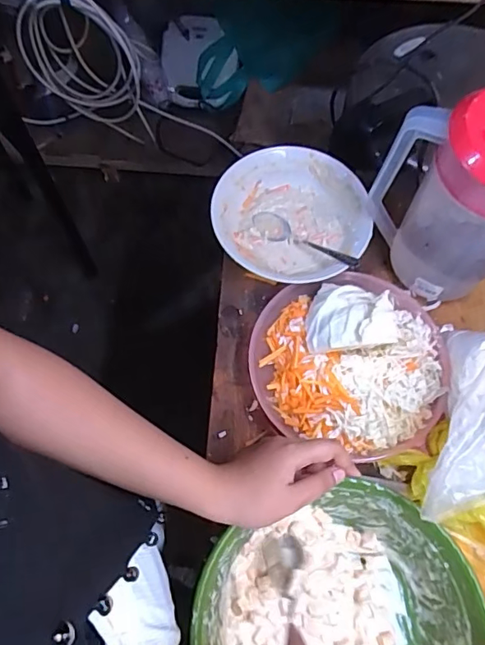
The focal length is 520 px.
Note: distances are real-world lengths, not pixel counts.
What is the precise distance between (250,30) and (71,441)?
1316 millimetres

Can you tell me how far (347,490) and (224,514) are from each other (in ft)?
0.393

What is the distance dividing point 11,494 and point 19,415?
131 millimetres

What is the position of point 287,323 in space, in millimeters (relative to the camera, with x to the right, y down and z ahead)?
(51, 1, 595)

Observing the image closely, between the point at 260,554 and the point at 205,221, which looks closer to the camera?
the point at 260,554

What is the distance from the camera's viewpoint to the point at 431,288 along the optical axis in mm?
609

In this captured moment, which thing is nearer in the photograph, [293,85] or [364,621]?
[364,621]

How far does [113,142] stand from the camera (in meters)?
1.405

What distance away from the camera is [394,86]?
0.750 meters

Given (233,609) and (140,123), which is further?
(140,123)

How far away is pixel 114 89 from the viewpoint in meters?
1.210

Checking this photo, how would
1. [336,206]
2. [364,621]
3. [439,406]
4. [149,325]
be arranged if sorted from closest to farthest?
[364,621] → [439,406] → [336,206] → [149,325]

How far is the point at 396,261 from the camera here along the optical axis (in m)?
0.643

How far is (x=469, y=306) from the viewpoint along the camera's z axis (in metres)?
0.645

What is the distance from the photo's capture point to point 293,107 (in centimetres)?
146.8

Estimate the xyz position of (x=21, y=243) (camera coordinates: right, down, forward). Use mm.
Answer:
(-637, -229, 1496)

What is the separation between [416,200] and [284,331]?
0.205m

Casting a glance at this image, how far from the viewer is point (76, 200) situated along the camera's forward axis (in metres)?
1.488

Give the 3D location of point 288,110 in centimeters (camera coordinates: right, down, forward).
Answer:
(13.2, -60.3, 147.1)

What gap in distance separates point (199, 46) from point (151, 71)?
0.555 feet

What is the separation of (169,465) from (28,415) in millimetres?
121

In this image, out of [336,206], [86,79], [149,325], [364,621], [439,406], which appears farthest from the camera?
[149,325]

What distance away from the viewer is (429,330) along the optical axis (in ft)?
1.949
